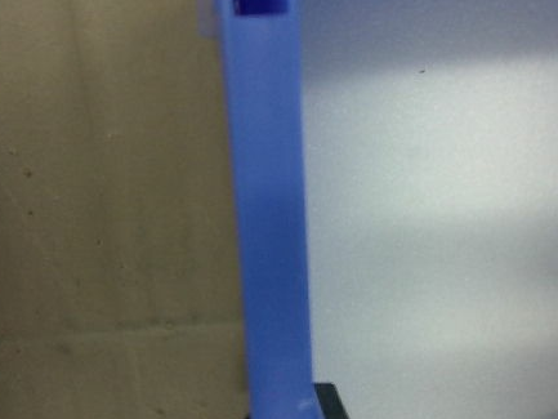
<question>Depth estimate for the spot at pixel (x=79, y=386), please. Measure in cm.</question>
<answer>27.6cm.</answer>
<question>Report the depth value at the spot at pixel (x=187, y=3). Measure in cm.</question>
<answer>23.5cm.</answer>
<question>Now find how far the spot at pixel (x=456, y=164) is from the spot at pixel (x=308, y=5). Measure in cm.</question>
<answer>9.1cm.</answer>
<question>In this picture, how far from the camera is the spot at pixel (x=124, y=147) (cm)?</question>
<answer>24.8cm.</answer>
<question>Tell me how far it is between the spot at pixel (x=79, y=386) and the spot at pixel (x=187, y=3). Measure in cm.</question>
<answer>17.9cm.</answer>
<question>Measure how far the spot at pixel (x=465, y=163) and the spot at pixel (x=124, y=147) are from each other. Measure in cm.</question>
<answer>14.5cm.</answer>
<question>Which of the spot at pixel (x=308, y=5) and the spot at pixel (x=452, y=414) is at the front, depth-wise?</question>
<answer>The spot at pixel (x=308, y=5).</answer>
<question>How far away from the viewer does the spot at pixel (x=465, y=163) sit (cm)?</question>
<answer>25.8cm.</answer>
